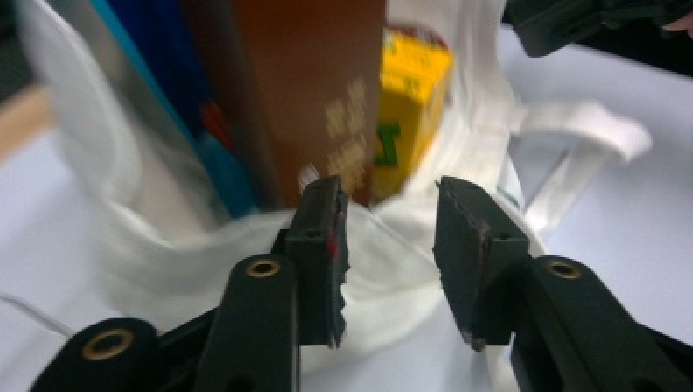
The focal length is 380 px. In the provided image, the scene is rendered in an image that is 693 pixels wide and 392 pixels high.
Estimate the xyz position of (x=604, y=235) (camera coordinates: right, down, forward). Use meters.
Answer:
(0.182, 0.028, 0.262)

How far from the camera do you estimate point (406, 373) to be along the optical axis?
214 mm

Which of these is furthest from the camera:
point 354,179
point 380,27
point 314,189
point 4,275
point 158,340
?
point 4,275

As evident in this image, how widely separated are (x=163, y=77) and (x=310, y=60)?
0.213 ft

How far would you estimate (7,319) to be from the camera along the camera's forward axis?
234 mm

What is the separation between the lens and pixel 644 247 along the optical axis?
25.6cm

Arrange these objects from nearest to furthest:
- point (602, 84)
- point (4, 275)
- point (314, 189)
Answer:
point (314, 189) → point (4, 275) → point (602, 84)

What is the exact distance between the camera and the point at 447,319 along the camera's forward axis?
230mm

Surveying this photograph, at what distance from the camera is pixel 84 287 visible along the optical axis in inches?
9.61

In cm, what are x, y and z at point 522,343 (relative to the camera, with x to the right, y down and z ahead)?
(3.5, 2.9, 7.4)

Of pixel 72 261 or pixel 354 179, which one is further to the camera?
pixel 72 261

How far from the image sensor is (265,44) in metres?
0.118

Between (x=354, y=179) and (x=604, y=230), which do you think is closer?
(x=354, y=179)

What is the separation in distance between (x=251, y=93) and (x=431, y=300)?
15.6cm

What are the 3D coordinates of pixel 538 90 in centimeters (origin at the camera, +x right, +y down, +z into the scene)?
(17.8, -9.8, 34.8)

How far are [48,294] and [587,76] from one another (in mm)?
472

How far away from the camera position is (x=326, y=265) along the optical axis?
7.7 cm

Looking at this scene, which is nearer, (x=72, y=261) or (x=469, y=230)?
(x=469, y=230)

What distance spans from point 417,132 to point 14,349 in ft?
0.858

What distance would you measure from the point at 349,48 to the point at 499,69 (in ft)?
0.642

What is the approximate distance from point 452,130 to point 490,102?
49 millimetres

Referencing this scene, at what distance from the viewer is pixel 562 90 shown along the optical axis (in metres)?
0.348

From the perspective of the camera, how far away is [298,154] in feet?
0.528
